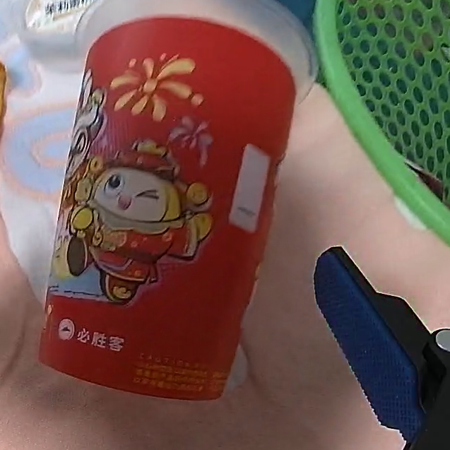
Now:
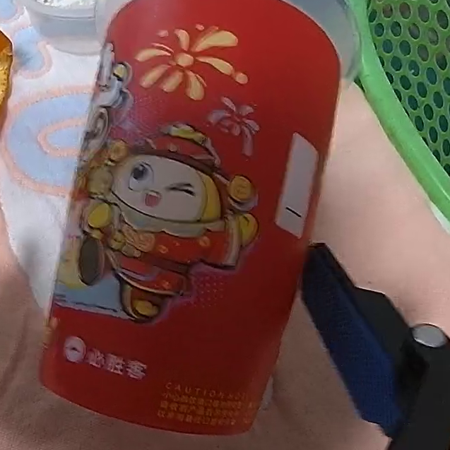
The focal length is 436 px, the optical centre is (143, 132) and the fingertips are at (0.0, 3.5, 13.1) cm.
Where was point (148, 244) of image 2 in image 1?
[122, 241]
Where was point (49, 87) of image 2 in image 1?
[39, 104]
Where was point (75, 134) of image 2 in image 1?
[65, 146]
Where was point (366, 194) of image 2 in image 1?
[332, 192]
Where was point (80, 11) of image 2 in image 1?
[65, 36]
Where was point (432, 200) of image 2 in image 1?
[397, 196]
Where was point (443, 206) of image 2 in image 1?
[408, 200]
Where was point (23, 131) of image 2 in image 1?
[18, 144]
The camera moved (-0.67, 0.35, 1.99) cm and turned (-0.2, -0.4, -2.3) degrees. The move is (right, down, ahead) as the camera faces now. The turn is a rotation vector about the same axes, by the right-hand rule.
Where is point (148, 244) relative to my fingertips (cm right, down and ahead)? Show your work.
Same point in image 1: (122, 241)
Lens distortion: small
Corrected for the turn = (122, 241) rotated by (0.2, 0.4, 2.3) degrees = (121, 238)
Disparity in x = 121 - 148 = -27 px
Pixels from centre = 121 - 143 = -22 px
Depth = (focal length * move right - pixels from centre * move ahead) / disparity = (436 * (-0.67) - (-22) * 1.99) / (-27) = (-292.12 - (-43.78)) / (-27) = -248.34 / (-27) = 9.2 cm
Right of the camera = (x - centre x) * depth / focal length = (148 - 143) * 9.2 / 436 = 0.1 cm
Down from the camera = (y - centre y) * depth / focal length = (244 - 132) * 9.2 / 436 = 2.4 cm
Offset = (right, down, depth) - fingertips = (0.1, 2.4, 9.2) - (0.0, 3.5, 13.1) = (0.1, -1.1, -3.9) cm
Between the fingers? no
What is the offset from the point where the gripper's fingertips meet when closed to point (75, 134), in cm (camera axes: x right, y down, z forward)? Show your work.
Same point in image 1: (65, 146)
Lens distortion: small
Corrected for the turn = (65, 146) rotated by (0.2, 0.4, 2.3) degrees = (68, 141)
Disparity in x = 68 - 75 = -7 px, too small to triangulate
Estimated depth ~ 17.4 cm
Right of the camera = (x - centre x) * depth / focal length = (75 - 143) * 17.4 / 436 = -2.7 cm
Down from the camera = (y - centre y) * depth / focal length = (134 - 132) * 17.4 / 436 = 0.1 cm
Offset = (right, down, depth) - fingertips = (-2.7, 0.1, 17.4) - (0.0, 3.5, 13.1) = (-2.7, -3.4, 4.3) cm
Between the fingers? no
